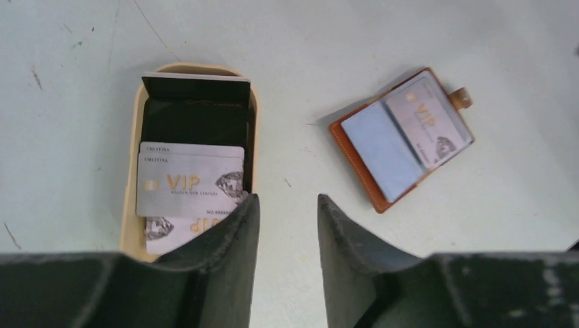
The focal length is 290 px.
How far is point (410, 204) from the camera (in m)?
0.318
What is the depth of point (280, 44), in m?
0.317
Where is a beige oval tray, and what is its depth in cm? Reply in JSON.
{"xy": [133, 222], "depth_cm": 23.9}
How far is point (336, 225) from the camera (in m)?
0.100
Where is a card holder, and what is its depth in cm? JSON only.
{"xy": [459, 98], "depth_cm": 32.8}
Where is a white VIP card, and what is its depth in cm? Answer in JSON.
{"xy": [422, 111], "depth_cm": 31.6}
